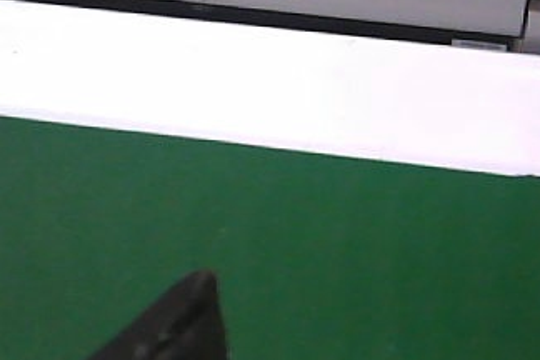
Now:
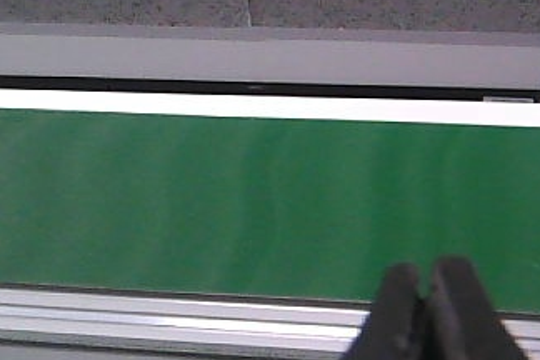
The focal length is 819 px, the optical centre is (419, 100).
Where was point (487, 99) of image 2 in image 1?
[456, 43]
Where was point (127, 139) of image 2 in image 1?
[44, 167]
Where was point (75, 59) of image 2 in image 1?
out of view
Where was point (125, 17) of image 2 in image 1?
out of view
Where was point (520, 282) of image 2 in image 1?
out of view
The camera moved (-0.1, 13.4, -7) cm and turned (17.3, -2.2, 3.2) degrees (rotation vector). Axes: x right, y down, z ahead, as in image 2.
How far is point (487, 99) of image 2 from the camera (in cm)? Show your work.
Same point in image 1: (456, 43)
Lens distortion: small
Corrected for the turn = (456, 43) rotated by (-17.3, 2.2, -3.2) degrees = (493, 291)
Disparity in y = 291 − 99 = 192 px
Pixels from centre = 291 − 100 = 191 px
Depth = (focal length × move down − pixels from centre × move ahead) ÷ disparity = (819 × 13.4 − 191 × (-7)) ÷ 192 = (10974.6 − (-1337)) ÷ 192 = 12311.6 ÷ 192 = 64.1 cm
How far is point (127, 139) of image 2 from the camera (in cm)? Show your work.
Same point in image 1: (44, 167)
Lens distortion: small
Corrected for the turn = (44, 167) rotated by (-17.3, 2.2, -3.2) degrees = (66, 449)
Disparity in y = 449 − 139 = 310 px
Pixels from centre = 449 − 100 = 349 px
Depth = (focal length × move down − pixels from centre × move ahead) ÷ disparity = (819 × 13.4 − 349 × (-7)) ÷ 310 = (10974.6 − (-2443)) ÷ 310 = 13417.6 ÷ 310 = 43.3 cm
